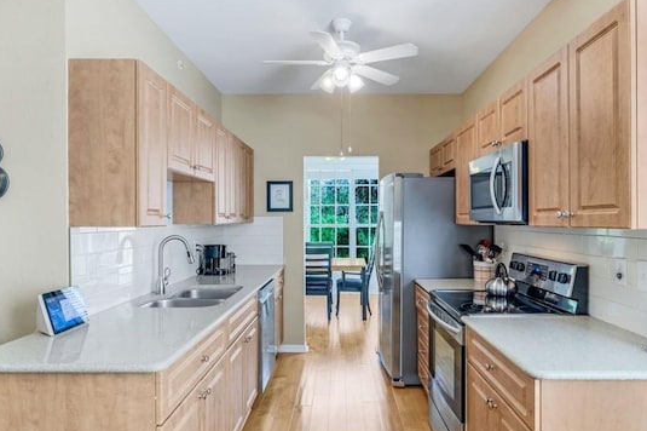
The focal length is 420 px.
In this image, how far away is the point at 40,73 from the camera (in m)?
1.97

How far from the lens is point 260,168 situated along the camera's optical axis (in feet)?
14.9

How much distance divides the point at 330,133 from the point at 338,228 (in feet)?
11.6

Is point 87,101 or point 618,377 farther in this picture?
point 87,101

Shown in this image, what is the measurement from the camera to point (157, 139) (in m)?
2.16

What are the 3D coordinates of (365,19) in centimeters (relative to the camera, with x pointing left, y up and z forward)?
(-28, 129, 286)

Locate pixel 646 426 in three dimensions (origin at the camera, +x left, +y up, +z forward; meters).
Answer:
(-1.06, -0.69, 1.32)

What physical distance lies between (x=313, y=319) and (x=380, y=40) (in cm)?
397

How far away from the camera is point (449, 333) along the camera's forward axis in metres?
2.33

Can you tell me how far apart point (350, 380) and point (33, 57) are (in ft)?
10.1

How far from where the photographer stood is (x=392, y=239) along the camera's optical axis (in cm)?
366

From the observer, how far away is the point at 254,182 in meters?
4.54

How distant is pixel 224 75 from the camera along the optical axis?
3959 mm

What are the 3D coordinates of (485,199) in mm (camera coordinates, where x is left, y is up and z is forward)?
(-1014, 101, 2614)

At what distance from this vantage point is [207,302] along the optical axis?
2.86 metres

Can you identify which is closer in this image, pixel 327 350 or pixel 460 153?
pixel 460 153

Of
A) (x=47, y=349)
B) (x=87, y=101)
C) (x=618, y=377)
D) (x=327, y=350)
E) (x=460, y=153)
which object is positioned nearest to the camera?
(x=618, y=377)

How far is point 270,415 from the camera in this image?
2987mm

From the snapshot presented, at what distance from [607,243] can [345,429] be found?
1.94m

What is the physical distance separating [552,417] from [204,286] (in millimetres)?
2476

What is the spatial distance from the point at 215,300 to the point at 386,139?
8.33 ft

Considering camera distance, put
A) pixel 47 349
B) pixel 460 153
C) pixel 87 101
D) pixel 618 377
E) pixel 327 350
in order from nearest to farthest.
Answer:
1. pixel 618 377
2. pixel 47 349
3. pixel 87 101
4. pixel 460 153
5. pixel 327 350
